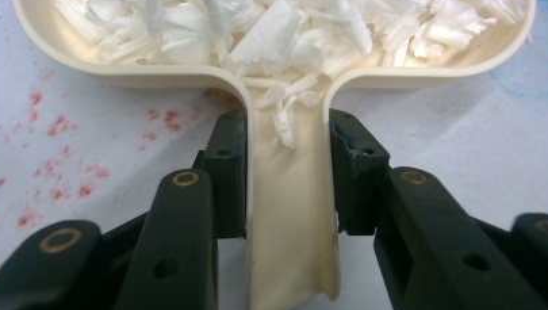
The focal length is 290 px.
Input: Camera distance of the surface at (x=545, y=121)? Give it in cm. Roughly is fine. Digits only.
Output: 13
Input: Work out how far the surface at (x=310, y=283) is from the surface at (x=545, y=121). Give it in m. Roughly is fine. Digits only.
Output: 0.13
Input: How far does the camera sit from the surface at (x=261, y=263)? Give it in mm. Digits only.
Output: 92
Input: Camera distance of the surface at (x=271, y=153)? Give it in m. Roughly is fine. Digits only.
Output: 0.09
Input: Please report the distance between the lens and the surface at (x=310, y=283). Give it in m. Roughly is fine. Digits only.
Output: 0.10
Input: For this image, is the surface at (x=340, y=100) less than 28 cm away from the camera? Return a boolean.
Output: True
